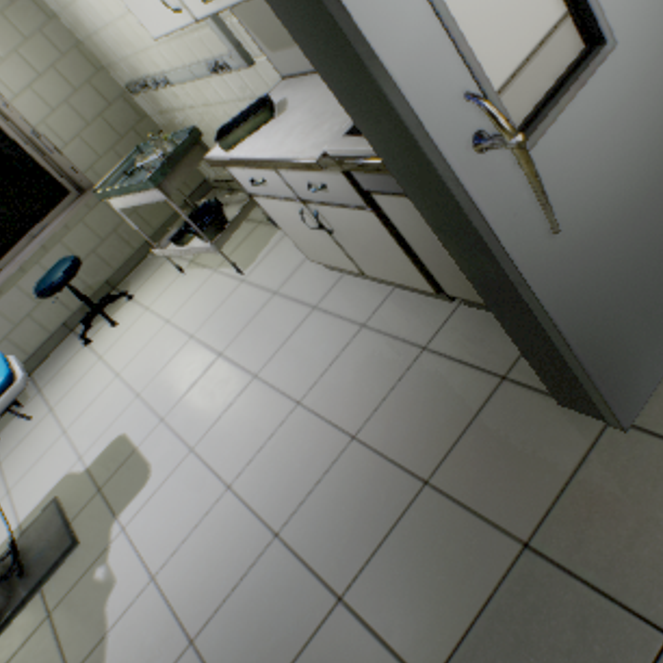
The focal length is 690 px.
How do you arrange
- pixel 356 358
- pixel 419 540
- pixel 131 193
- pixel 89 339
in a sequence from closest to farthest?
pixel 419 540, pixel 356 358, pixel 131 193, pixel 89 339

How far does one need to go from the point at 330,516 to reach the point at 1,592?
2040 mm

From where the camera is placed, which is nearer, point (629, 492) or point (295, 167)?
point (629, 492)

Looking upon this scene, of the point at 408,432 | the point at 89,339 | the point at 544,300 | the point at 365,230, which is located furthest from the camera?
the point at 89,339

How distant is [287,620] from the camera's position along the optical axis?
100 inches

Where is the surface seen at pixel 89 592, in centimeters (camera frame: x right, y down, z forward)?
(-113, 123, 343)

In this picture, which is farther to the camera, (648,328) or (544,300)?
(648,328)

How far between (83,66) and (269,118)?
10.6ft

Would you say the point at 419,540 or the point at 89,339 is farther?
the point at 89,339

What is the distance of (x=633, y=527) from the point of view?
1.95 metres

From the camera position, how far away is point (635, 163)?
191 centimetres

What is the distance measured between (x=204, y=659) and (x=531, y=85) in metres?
2.30

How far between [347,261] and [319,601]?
1.70 meters

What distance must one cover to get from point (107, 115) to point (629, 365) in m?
5.18

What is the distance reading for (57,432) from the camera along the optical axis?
4.95 metres

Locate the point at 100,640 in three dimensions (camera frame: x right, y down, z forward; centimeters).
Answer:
(-98, 133, 314)

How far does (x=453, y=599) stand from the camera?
2170 mm

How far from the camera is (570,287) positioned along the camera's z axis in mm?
1874

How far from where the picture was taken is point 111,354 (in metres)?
5.31

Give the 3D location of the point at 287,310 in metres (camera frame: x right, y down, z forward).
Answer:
(-0.24, -0.13, 4.08)

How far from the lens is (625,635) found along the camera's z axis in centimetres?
178

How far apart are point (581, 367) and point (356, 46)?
111 centimetres

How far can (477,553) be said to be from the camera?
7.28ft
